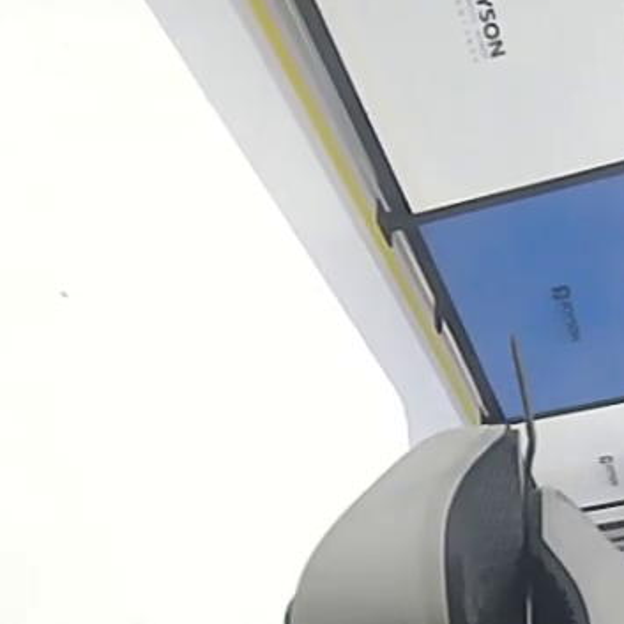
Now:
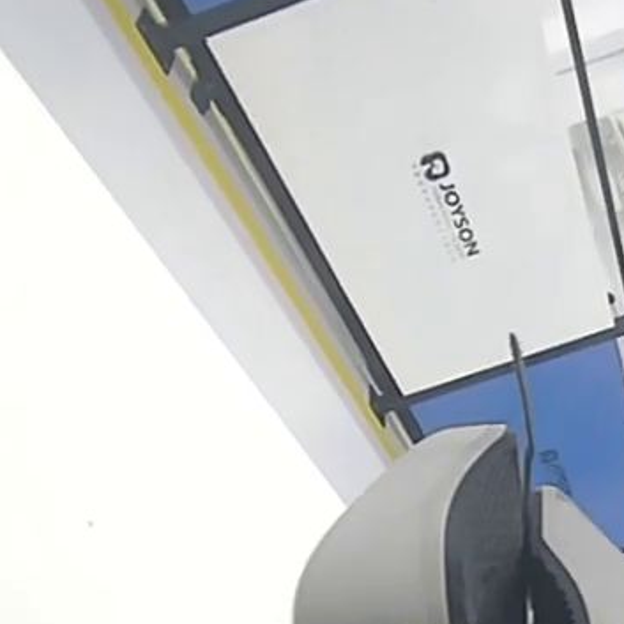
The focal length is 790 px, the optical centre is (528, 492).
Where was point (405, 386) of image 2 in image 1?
[415, 203]
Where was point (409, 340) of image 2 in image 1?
[421, 151]
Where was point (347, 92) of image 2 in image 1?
out of view
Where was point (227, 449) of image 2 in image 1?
[213, 242]
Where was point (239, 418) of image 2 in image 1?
[227, 208]
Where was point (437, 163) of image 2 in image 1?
out of view
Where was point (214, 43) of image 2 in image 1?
out of view
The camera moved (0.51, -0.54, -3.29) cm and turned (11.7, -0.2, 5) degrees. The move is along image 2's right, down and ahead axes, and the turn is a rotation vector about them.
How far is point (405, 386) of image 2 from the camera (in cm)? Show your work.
In image 1: (415, 203)
Lens distortion: small
Without the rotation = (415, 203) rotated by (-11.7, 0.2, -5) degrees = (407, 385)
Disparity in x = 407 − 405 = 2 px, too small to triangulate
Depth ≈ 287.4 cm
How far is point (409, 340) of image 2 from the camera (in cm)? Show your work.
In image 1: (421, 151)
Lens distortion: small
Without the rotation = (421, 151) rotated by (-11.7, 0.2, -5) degrees = (410, 339)
Disparity in x = 410 − 409 = 1 px, too small to triangulate
Depth ≈ 273.1 cm
